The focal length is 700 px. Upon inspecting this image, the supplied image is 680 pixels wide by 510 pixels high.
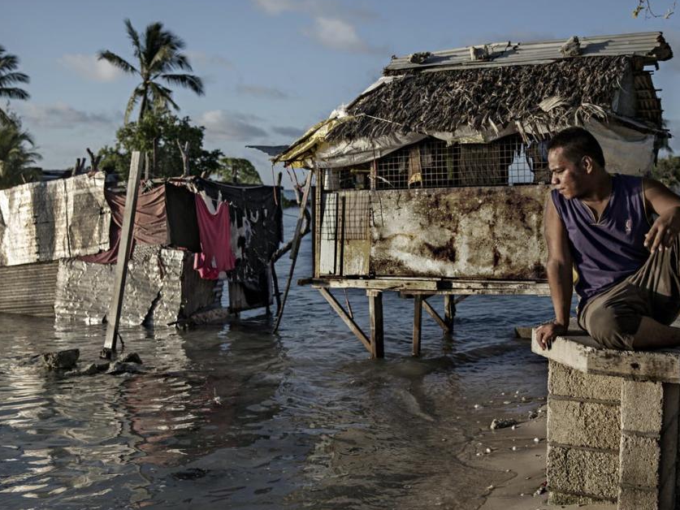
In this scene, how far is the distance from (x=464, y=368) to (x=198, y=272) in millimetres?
6432

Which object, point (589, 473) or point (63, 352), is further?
point (63, 352)

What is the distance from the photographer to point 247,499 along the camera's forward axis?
6188 millimetres

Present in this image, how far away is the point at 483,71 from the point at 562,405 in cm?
816

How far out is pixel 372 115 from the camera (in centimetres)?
1129

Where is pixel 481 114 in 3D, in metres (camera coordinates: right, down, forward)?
(2.09, -2.08, 10.23)

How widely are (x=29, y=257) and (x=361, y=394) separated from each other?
10.7 metres

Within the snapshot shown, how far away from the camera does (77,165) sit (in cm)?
1768

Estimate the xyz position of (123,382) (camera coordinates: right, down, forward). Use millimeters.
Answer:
(-3356, 1984, 11113)

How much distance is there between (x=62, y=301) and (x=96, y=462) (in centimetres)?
1019

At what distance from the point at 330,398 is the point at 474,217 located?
344 cm

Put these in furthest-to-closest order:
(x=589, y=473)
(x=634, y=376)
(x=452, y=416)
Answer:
(x=452, y=416)
(x=589, y=473)
(x=634, y=376)

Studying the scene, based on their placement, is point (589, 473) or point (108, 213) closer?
point (589, 473)

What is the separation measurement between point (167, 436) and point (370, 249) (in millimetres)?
4528

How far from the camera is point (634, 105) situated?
11.0 m

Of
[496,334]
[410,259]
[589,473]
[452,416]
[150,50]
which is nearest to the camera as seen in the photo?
[589,473]

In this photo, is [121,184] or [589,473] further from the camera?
[121,184]

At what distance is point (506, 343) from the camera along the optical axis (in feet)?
46.7

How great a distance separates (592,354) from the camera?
11.5 feet

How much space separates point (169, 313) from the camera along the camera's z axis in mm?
15202

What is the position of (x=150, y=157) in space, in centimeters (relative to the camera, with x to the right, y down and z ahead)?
(-650, -338, 2462)

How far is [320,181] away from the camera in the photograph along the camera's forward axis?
11809 millimetres

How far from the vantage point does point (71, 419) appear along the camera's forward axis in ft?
29.8
